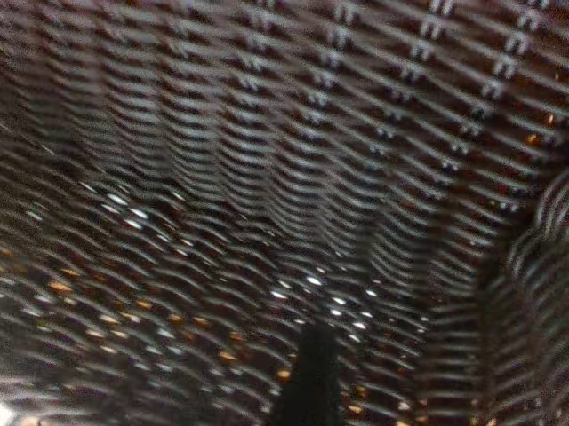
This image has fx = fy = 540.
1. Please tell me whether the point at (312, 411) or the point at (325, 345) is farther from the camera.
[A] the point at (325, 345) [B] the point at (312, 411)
[A]
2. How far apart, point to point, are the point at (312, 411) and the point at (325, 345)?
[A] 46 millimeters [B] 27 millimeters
[B]
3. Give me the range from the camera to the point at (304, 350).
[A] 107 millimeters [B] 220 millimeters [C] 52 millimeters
[A]
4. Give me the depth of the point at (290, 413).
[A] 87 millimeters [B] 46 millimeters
[A]
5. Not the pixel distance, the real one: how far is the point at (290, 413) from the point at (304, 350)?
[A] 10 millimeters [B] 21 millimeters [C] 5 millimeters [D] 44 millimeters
[B]
